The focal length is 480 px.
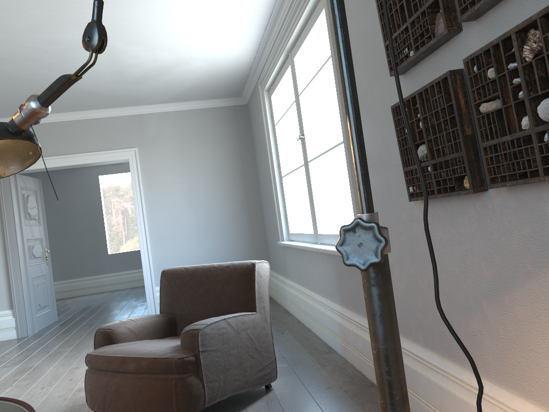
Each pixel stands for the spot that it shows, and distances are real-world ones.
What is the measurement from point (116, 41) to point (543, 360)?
3.94 meters

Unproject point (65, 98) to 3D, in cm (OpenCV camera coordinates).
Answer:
(-243, -121, 552)

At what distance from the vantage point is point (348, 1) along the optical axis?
253 cm

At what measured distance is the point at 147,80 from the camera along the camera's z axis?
17.3 feet

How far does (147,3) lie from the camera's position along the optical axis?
3.52 meters

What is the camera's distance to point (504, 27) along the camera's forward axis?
140cm

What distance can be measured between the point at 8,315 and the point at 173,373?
181 inches

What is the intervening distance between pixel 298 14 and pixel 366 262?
129 inches

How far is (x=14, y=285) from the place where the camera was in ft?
19.4

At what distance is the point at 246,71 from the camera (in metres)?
5.43

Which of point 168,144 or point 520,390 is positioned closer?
point 520,390

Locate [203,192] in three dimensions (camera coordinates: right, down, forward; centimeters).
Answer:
(-96, -14, 640)

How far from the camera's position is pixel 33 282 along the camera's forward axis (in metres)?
6.27

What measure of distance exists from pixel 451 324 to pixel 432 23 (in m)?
1.16

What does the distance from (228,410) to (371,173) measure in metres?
1.55

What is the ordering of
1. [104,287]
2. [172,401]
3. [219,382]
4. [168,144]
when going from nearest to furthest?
[172,401] < [219,382] < [168,144] < [104,287]

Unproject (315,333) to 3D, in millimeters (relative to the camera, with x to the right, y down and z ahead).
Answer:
(354, 1132, 4109)

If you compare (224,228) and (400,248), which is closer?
(400,248)

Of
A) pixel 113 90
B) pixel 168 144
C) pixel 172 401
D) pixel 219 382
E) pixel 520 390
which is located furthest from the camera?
pixel 168 144

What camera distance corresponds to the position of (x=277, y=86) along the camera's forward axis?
472 centimetres

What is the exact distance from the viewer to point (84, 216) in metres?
9.95

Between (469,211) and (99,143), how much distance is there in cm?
546

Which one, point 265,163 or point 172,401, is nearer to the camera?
point 172,401
